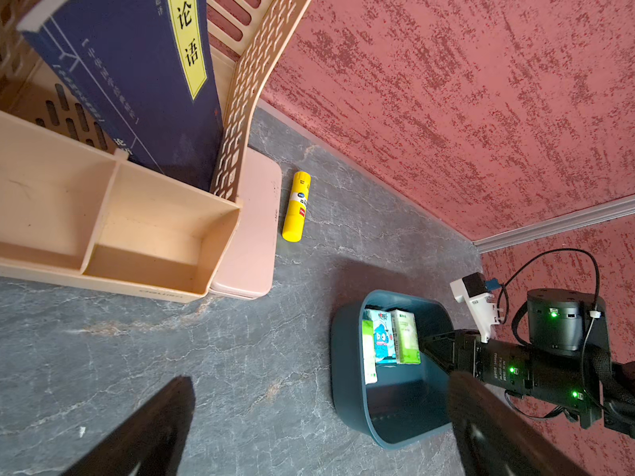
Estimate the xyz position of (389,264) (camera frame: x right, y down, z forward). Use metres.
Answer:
(0.136, 0.047, 0.501)

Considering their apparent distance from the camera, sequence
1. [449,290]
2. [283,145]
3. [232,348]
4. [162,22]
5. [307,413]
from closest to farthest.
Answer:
[162,22] → [232,348] → [307,413] → [283,145] → [449,290]

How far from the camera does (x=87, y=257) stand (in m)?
0.18

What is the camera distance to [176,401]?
3.37 inches

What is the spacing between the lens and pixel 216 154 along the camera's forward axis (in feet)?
1.00

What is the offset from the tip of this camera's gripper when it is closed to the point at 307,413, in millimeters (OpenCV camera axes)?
(-13, 139, 213)

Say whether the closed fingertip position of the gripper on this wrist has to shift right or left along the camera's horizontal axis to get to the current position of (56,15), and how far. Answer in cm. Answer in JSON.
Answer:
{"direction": "left", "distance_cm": 11.3}

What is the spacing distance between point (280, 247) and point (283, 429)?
0.624 feet

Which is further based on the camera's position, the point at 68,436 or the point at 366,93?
the point at 366,93

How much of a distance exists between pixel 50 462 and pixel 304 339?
0.734 feet

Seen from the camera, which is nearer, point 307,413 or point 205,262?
point 205,262

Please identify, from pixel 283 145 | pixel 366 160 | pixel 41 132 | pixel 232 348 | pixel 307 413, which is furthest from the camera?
pixel 366 160

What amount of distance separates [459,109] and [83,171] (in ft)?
1.61

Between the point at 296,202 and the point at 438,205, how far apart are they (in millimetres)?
490

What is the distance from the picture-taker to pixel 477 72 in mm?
381

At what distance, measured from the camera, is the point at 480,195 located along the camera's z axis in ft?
2.15

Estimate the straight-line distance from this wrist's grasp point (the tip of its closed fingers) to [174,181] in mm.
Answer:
158

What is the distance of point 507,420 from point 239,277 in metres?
0.24

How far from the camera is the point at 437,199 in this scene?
675mm

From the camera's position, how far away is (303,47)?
1.179 ft

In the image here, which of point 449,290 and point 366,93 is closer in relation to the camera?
point 366,93

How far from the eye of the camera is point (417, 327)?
473mm

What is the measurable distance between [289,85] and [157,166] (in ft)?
0.92

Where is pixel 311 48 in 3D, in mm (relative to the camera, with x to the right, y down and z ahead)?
(-7, -239, 360)

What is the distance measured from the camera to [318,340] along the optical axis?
1.136 ft

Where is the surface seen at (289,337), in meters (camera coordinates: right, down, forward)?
(-0.032, 0.111, 0.321)

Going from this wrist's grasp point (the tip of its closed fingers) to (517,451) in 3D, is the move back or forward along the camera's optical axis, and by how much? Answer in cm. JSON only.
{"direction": "back", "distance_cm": 3.2}
